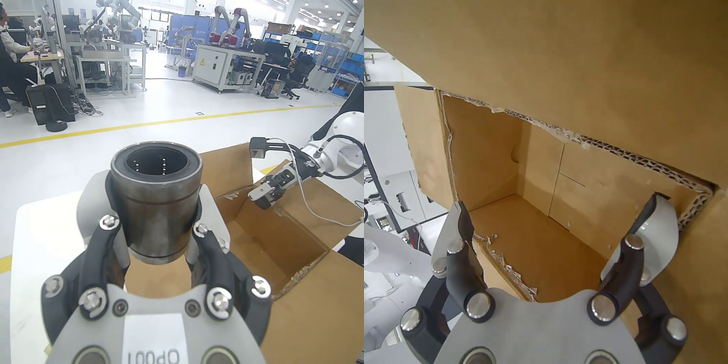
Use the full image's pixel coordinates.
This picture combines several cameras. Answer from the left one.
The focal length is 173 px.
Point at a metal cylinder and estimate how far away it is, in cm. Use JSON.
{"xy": [156, 187], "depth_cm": 8.2}
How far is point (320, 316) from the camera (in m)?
0.233
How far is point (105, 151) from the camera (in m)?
1.944
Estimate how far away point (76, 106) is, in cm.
266.3
